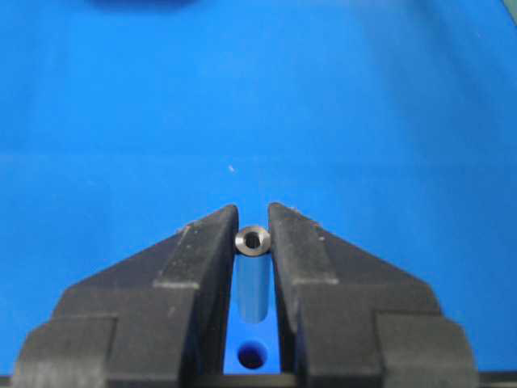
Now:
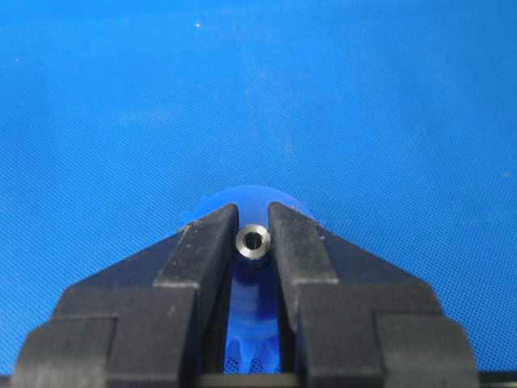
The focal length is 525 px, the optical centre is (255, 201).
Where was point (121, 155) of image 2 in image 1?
hidden
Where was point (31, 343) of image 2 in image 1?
on the gripper
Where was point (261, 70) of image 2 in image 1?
hidden
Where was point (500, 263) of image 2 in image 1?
out of view
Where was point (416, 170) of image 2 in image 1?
hidden
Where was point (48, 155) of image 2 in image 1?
hidden
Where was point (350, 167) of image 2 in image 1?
hidden
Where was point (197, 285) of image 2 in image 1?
on the gripper
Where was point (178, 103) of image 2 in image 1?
hidden
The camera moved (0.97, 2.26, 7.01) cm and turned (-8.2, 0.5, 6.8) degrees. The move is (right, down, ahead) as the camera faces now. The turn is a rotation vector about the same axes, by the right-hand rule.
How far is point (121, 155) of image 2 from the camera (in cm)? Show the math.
In image 1: hidden, so can't triangulate
Depth ≈ 23.1 cm
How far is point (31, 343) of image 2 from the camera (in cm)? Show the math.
In image 1: it moves with the camera, so can't triangulate
Depth ≈ 8.1 cm
